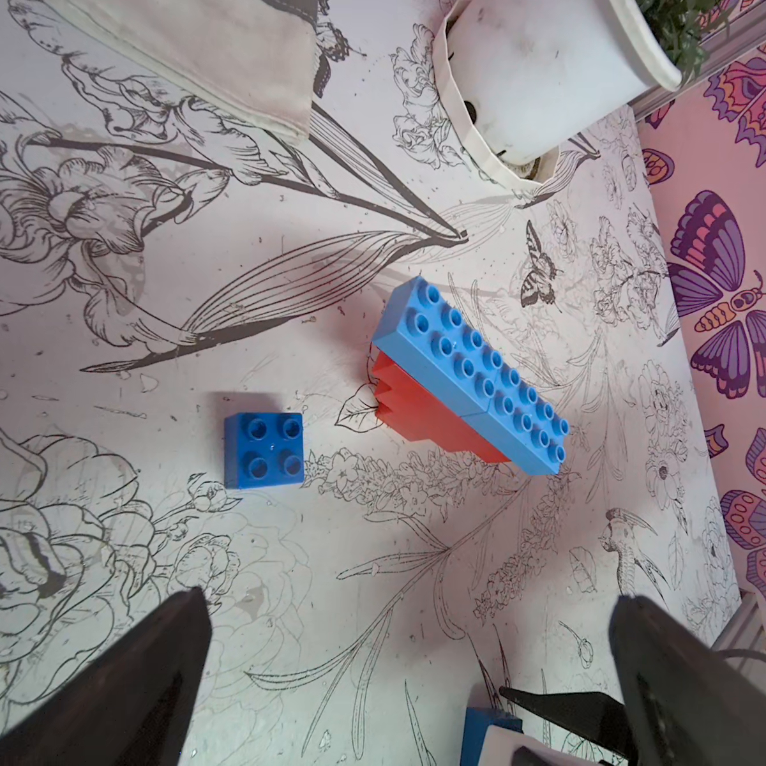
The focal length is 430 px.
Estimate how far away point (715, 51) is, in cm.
63.0
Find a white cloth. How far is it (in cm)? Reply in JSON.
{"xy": [230, 49], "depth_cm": 24.0}
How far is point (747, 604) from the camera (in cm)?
60.7
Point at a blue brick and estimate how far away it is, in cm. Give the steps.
Position in the image: (264, 437)
Edge pixels: (225, 450), (303, 450)
Apparent size = 303 - 225 = 78 px
True size: about 3.4 cm
Distance = focal length * true size / apparent size = 430 * 3.4 / 78 = 18.7 cm
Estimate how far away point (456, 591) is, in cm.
27.7
